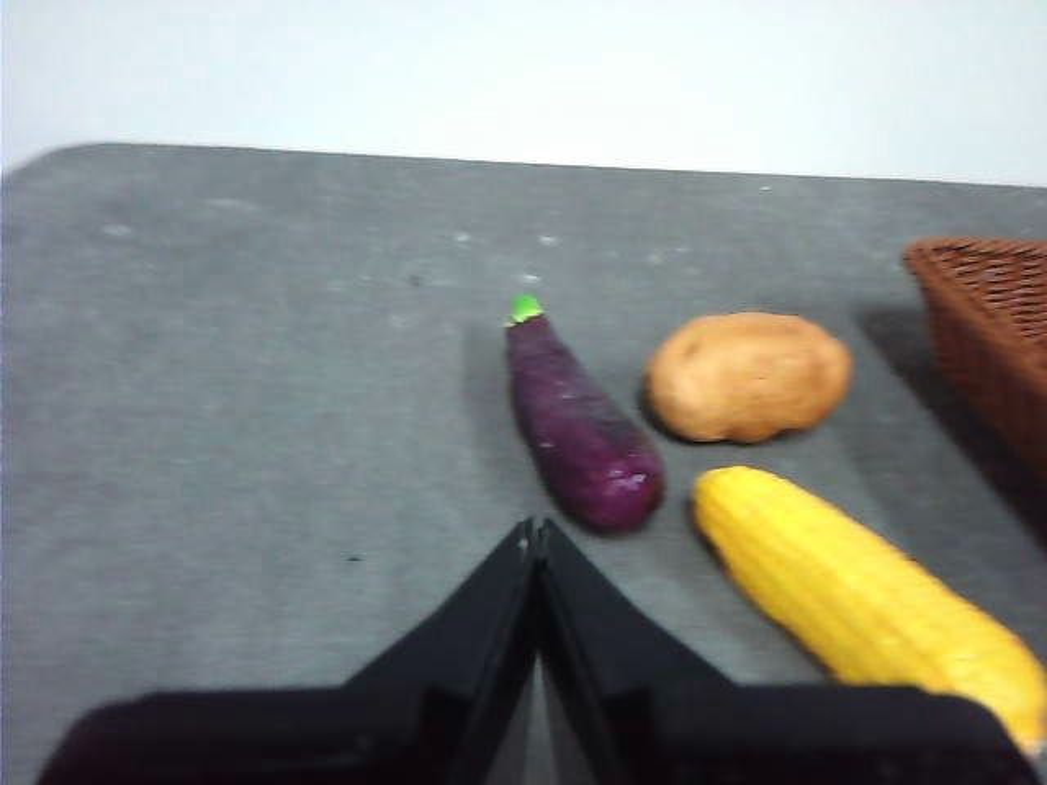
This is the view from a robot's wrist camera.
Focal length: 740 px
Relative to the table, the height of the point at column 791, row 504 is 3.7 cm.
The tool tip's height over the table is 11.5 cm.
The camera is 21.0 cm above the table.
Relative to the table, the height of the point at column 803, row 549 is 3.6 cm.
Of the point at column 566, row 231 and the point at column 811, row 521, the point at column 811, row 521 is higher.
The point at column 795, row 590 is 2.4 cm above the table.
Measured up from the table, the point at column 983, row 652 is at 4.3 cm.
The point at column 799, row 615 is 1.8 cm above the table.
